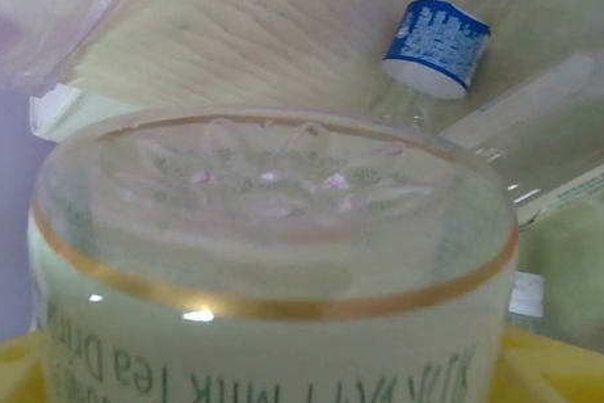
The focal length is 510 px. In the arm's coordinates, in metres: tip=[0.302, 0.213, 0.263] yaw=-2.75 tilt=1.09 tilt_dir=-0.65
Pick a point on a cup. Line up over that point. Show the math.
Cup: pixel (269, 285)
Where the gripper would land: (258, 348)
Gap right in the image: about 0.029 m
Gap up in the image: about 0.004 m
Image right, in the arm's axes = (cos(yaw), sin(yaw)) = (cos(-2.75), sin(-2.75)) = (-0.924, -0.382)
Image up, in the arm's axes = (-sin(yaw), cos(yaw)) = (0.382, -0.924)
Move = gap right * image right + gap up * image up = 0.029 * (-0.924, -0.382) + 0.004 * (0.382, -0.924) = (-0.025, -0.015) m
Target = tip + move = (0.302, 0.213) + (-0.025, -0.015) = (0.277, 0.198) m
Length of the move = sqrt((-0.025)^2 + (-0.015)^2) = 0.029 m
Lined up already (within 0.02 m)? 0.029 >= 0.02, so no
